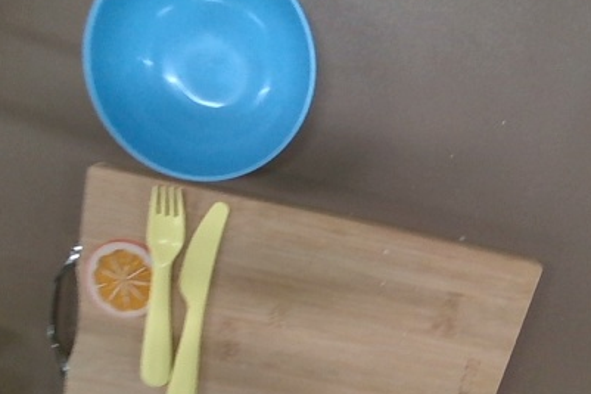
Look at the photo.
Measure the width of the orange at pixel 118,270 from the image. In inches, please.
Around 1.9 inches.
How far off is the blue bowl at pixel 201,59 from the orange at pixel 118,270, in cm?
Around 15.9 centimetres.
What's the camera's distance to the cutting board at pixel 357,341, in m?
Around 0.430 metres.
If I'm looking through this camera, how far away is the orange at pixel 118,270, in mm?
Around 409 millimetres.
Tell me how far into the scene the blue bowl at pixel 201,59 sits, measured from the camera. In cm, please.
Around 36.5 centimetres.
